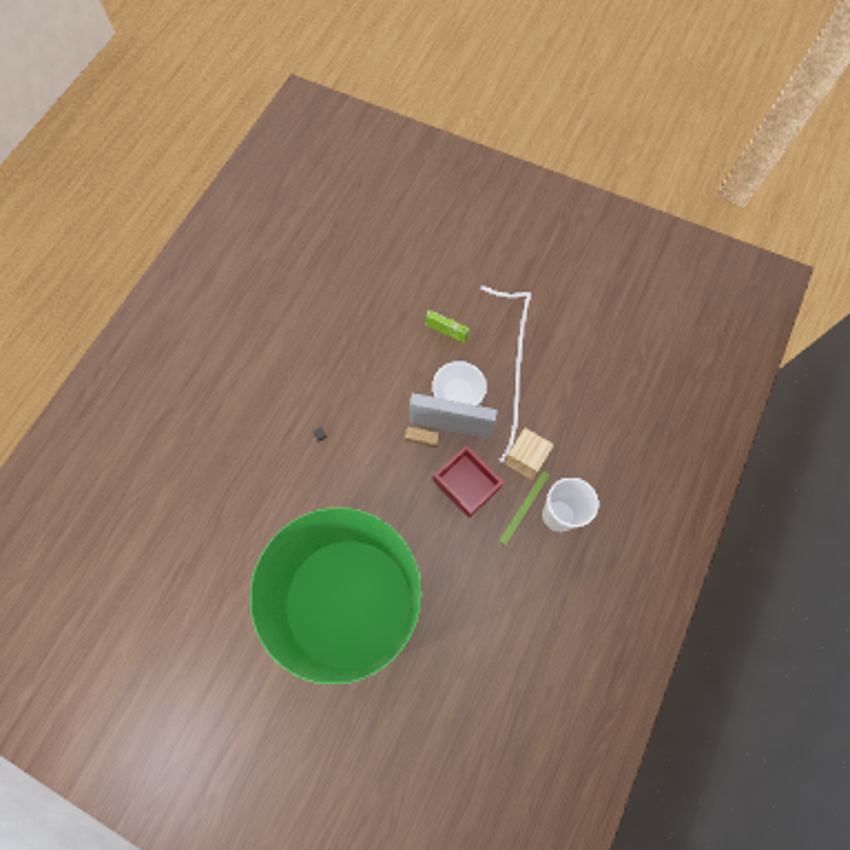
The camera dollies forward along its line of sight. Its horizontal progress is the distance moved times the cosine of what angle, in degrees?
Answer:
70
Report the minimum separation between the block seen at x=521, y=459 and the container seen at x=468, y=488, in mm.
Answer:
34
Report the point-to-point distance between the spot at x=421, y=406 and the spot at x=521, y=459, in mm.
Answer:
179
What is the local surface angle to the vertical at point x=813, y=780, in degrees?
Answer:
0
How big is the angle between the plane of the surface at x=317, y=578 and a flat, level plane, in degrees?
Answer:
0
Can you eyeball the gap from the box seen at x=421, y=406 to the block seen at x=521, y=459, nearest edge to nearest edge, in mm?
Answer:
42
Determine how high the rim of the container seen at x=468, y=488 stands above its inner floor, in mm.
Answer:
34
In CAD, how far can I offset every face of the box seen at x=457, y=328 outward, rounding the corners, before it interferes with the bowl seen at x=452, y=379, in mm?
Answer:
52
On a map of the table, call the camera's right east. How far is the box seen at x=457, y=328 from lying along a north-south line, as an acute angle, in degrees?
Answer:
65
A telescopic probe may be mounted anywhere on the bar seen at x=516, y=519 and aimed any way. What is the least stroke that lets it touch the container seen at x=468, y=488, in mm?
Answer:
42
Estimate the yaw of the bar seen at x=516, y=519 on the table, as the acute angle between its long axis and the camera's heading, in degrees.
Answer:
31
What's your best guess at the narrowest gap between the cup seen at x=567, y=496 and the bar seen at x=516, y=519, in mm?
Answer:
20
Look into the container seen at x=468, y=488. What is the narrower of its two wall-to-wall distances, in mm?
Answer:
63
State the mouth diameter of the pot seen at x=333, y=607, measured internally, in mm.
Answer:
221
